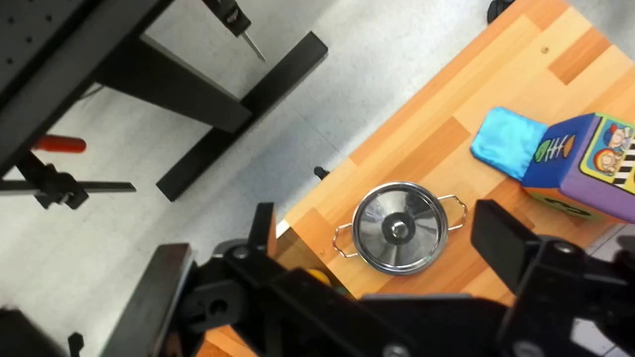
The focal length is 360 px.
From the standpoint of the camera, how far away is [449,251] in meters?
0.42

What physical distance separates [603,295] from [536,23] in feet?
1.33

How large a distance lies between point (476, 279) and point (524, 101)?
20.9cm

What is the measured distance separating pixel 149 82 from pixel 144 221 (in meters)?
0.64

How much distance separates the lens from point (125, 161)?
1050 millimetres

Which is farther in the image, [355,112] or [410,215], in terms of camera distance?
[355,112]

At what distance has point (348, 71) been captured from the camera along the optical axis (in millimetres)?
1008

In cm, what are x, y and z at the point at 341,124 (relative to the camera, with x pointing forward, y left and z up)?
(100.4, -6.6, 15.2)

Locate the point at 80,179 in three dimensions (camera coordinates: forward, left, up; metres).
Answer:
(1.060, 0.688, -0.002)

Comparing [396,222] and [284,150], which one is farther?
[284,150]

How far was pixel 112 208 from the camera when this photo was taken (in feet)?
3.45

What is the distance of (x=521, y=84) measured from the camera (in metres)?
0.41

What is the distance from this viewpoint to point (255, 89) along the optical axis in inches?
39.80

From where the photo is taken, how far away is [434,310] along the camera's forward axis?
88 mm

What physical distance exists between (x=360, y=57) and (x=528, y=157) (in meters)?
0.69

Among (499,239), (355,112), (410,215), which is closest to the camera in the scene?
(499,239)

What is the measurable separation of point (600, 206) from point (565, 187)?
1.29 inches

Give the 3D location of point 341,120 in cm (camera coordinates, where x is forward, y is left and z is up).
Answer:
(100.4, -6.7, 16.1)

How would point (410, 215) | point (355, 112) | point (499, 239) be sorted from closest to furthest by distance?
point (499, 239) < point (410, 215) < point (355, 112)

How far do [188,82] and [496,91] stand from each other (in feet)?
1.48

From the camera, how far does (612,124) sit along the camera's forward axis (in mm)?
324

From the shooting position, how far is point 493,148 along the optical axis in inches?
16.11

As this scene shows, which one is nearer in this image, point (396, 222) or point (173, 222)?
point (396, 222)
